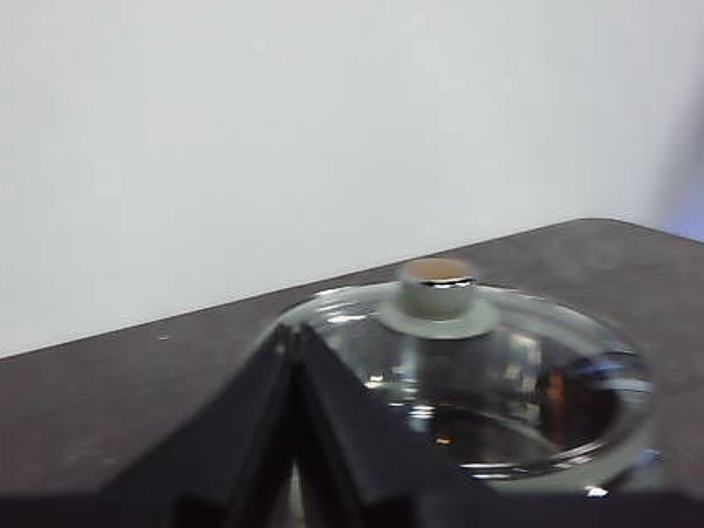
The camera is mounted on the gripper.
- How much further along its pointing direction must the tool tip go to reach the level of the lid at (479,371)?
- I'd say 32.3 centimeters.
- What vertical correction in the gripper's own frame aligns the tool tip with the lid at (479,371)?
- The gripper should go 21.8 centimeters down.
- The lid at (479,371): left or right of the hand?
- Right, no doubt.
